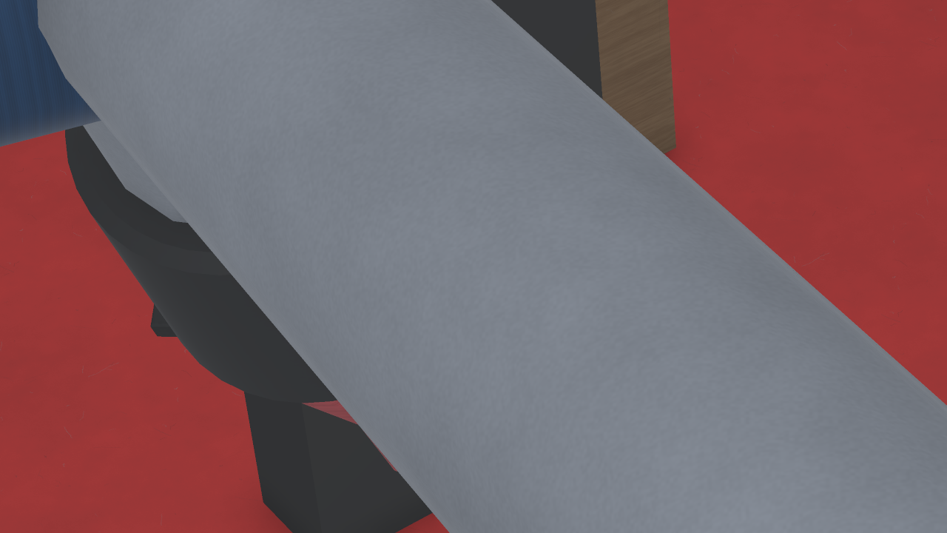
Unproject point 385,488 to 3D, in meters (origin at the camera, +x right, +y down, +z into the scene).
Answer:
(-0.056, 0.141, 2.103)

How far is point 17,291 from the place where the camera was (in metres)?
2.357

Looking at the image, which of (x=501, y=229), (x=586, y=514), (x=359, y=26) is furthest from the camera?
(x=359, y=26)

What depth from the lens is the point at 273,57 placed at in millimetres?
448

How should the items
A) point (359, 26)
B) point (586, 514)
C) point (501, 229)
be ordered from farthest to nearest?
point (359, 26) → point (501, 229) → point (586, 514)

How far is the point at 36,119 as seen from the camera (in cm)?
52.7

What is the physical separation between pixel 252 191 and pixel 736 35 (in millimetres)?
2097

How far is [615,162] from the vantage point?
1.355ft

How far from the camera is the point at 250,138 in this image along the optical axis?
1.458 ft

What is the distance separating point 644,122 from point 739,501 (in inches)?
79.86

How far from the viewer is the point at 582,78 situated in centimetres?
201.7

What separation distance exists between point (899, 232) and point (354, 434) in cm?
47.4

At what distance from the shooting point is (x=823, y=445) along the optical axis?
0.359m

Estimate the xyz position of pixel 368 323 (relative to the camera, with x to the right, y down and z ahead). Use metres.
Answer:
(-0.013, 0.007, 0.414)

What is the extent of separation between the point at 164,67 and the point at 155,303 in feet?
0.548

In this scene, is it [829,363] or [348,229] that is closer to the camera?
[829,363]

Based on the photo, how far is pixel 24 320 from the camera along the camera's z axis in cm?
233.1

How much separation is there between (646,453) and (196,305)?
0.817ft

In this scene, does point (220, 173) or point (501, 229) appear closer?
point (501, 229)

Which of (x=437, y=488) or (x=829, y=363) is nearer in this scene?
(x=829, y=363)

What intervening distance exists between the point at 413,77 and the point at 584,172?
3.4 cm

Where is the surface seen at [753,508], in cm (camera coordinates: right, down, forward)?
(3.0, 2.6, 35.5)

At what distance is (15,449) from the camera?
222.8cm
